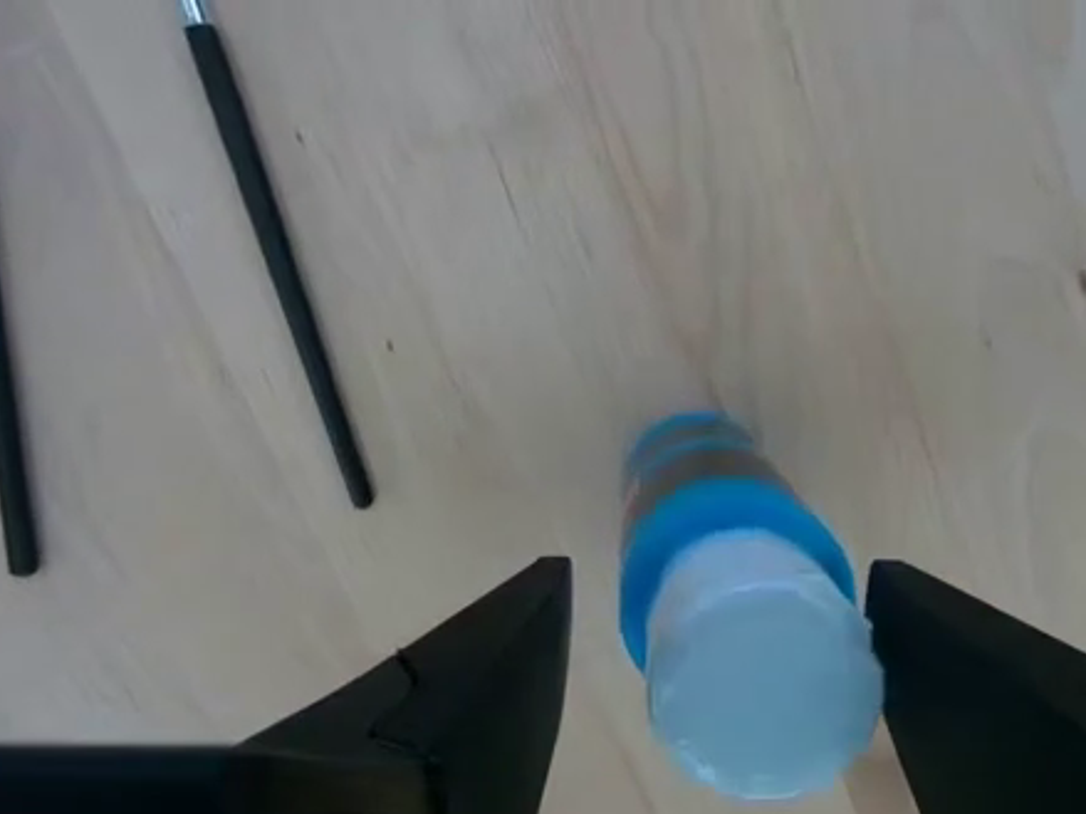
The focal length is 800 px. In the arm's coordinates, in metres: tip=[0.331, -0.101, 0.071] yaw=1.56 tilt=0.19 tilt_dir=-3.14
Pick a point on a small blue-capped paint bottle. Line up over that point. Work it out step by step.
Small blue-capped paint bottle: at (743, 627)
Spot straight below the gripper: (717, 592)
Offset right in the picture ≈ 0.001 m
Offset up in the picture ≈ 0.003 m
Picture right, in the arm's axes = (cos(yaw), sin(yaw)) = (cos(1.56), sin(1.56)) = (0.011, 1.000)
Picture up, in the arm's axes = (-sin(yaw), cos(yaw)) = (-1.000, 0.011)
Move = offset right × picture right + offset up × picture up = 0.001 × (0.011, 1.000) + 0.003 × (-1.000, 0.011) = (-0.003, 0.001) m
Target = tip + move = (0.331, -0.101) + (-0.003, 0.001) = (0.328, -0.100) m
Distance to move = √((-0.003)² + 0.001²) = 0.003 m
Already lined up (within 0.02 m)? 0.003 < 0.02, so yes
